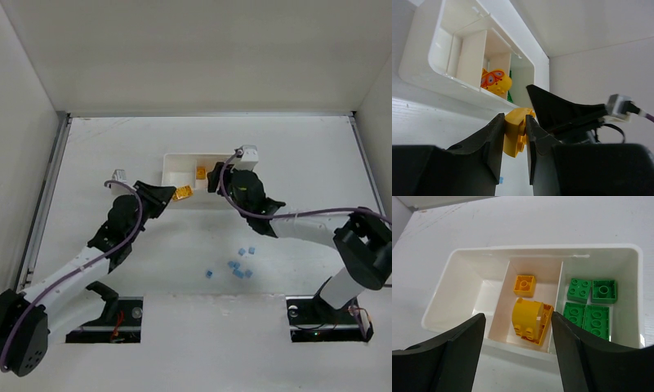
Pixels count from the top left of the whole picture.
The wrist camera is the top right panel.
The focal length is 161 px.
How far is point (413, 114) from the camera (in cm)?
23.5
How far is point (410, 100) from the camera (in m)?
0.233
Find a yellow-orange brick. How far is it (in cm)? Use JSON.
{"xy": [513, 139], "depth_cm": 14.0}
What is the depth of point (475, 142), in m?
0.081
